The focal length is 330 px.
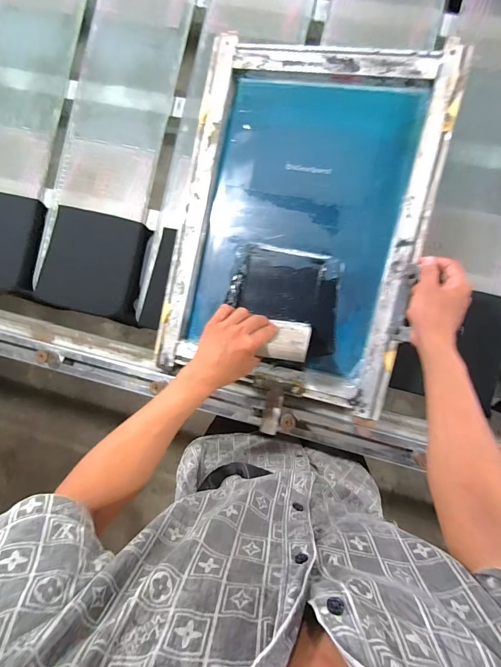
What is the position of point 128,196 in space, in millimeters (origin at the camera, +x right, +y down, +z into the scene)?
(-236, -266, 644)

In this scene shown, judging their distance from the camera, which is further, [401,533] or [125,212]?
[125,212]

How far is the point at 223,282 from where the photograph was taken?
59.3cm

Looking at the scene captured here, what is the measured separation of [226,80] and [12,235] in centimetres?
52.0

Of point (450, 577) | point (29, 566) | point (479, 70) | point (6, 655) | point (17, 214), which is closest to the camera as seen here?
point (6, 655)

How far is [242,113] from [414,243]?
0.361 m

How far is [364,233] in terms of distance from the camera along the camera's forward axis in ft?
1.777

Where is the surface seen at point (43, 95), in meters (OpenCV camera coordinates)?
(-0.415, -0.477, 0.666)

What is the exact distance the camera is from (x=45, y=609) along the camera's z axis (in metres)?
0.217

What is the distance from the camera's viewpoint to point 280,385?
550mm

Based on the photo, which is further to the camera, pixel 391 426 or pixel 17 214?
pixel 17 214

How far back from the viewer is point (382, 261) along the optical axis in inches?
20.98

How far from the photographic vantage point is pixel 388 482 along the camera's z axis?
4.117ft

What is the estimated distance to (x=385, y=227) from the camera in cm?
53.1

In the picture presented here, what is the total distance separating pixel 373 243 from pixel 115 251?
18.76 inches

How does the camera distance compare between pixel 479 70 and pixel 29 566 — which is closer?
pixel 29 566

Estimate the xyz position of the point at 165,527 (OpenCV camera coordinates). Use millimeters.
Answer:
(-82, 186, 319)

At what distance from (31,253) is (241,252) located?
1.408ft

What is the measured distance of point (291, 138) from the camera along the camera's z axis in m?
0.556

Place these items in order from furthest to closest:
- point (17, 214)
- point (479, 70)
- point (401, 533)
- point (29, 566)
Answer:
point (17, 214)
point (479, 70)
point (401, 533)
point (29, 566)

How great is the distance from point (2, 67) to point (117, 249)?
45.8cm

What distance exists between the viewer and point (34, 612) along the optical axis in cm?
21.2

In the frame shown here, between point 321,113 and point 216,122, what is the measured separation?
0.174 metres
